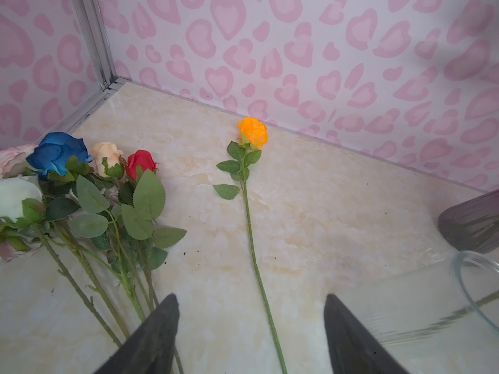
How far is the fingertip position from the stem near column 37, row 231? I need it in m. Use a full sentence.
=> The distance from the fingertips to the stem near column 37, row 231 is 0.302 meters.
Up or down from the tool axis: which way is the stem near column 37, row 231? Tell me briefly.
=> Move down.
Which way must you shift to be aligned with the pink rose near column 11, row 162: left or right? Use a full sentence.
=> Compared with the jaws, the pink rose near column 11, row 162 is off to the left.
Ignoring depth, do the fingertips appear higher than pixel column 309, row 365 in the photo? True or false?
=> True.
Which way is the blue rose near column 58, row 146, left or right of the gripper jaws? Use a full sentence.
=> The lateral correction needed for the blue rose near column 58, row 146 is to the left.
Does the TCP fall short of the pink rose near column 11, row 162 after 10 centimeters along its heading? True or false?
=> True.
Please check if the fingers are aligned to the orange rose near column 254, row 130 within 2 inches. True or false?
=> True.
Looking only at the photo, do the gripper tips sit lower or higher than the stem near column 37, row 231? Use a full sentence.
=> The gripper tips are lower in the photo.
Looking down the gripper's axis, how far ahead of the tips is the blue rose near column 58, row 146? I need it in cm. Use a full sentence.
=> Counting only the direction the gripper points, the blue rose near column 58, row 146 is ahead of the jaw tips by 21.0 centimeters.
